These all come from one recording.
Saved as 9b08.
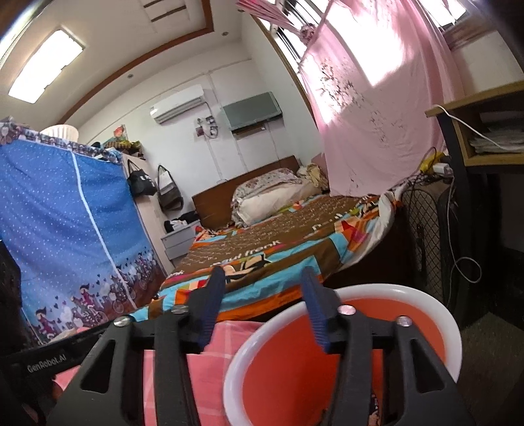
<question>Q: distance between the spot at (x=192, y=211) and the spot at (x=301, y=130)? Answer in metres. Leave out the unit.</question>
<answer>1.69</answer>
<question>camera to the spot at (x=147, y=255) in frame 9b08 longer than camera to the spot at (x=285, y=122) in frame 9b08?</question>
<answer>nope</answer>
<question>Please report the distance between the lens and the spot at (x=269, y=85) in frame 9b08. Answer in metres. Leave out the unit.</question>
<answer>2.33</answer>
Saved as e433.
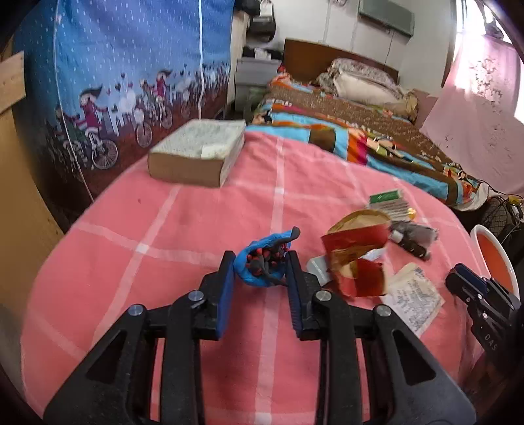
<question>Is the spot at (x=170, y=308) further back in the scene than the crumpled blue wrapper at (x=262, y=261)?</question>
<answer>nope</answer>
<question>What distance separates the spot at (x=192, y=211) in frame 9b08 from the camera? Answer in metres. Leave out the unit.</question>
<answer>2.56</answer>
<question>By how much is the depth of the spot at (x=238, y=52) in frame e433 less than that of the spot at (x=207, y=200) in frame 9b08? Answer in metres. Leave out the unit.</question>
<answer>0.89</answer>
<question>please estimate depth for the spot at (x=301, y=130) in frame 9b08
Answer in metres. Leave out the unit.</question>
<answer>2.11</answer>
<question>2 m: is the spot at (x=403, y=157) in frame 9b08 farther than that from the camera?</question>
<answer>nope</answer>
